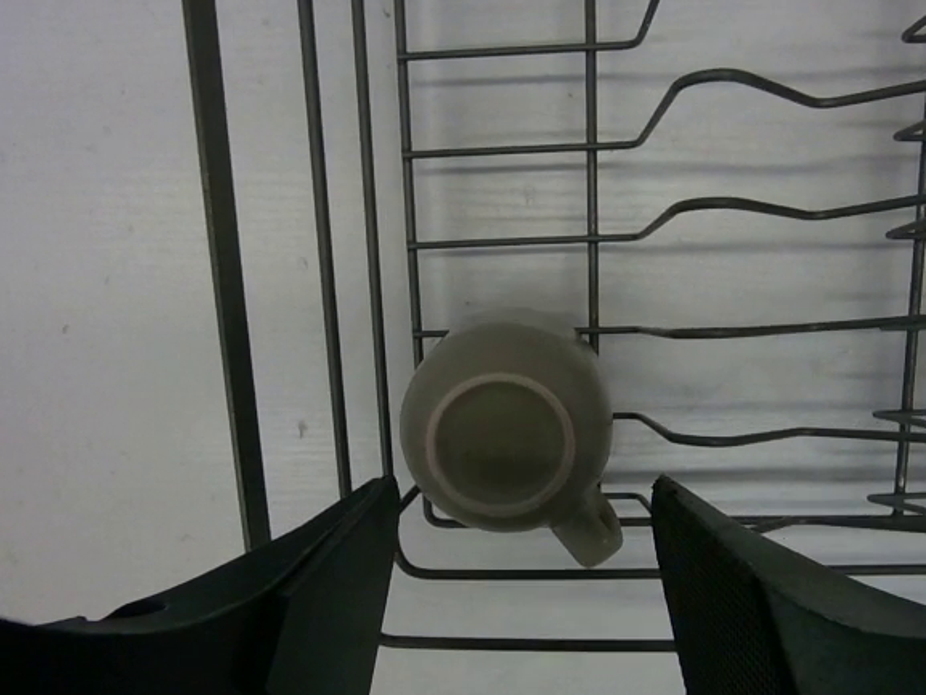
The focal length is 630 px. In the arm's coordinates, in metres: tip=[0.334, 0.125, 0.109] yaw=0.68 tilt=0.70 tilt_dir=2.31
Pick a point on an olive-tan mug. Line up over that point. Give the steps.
Olive-tan mug: at (503, 442)
Spot straight below the gripper: (524, 450)
Gap right in the image ≈ -0.005 m
Gap up in the image ≈ 0.002 m
Image right, in the arm's axes = (cos(yaw), sin(yaw)) = (cos(0.68), sin(0.68)) = (0.778, 0.629)
Image up, in the arm's axes = (-sin(yaw), cos(yaw)) = (-0.629, 0.778)
Move = gap right * image right + gap up * image up = -0.005 * (0.778, 0.629) + 0.002 * (-0.629, 0.778) = (-0.005, -0.002) m
Goal = tip + move = (0.334, 0.125) + (-0.005, -0.002) = (0.329, 0.123) m
Distance to move = sqrt((-0.005)^2 + (-0.002)^2) = 0.005 m
Already lined up (within 0.02 m)? 0.005 < 0.02, so yes
